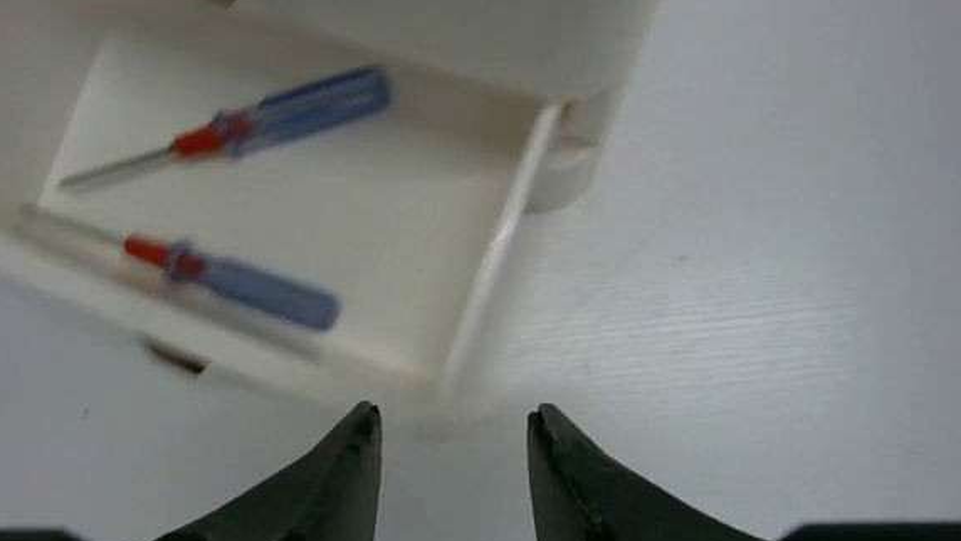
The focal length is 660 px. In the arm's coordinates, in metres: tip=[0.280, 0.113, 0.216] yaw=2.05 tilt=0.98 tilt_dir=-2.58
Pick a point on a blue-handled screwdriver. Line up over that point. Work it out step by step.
Blue-handled screwdriver: pixel (252, 125)
Where the gripper would land: (511, 408)
Error right in the image ≈ -0.112 m
Error up in the image ≈ 0.134 m
Image right, in the arm's axes = (cos(yaw), sin(yaw)) = (cos(2.05), sin(2.05)) = (-0.461, 0.887)
Image up, in the arm's axes = (-sin(yaw), cos(yaw)) = (-0.887, -0.461)
Move = error right * image right + error up * image up = -0.112 * (-0.461, 0.887) + 0.134 * (-0.887, -0.461) = (-0.067, -0.161) m
Target = tip + move = (0.280, 0.113) + (-0.067, -0.161) = (0.213, -0.048) m
Distance to move = sqrt((-0.067)^2 + (-0.161)^2) = 0.174 m
Lined up to begin with (within 0.02 m)? 0.174 >= 0.02, so no
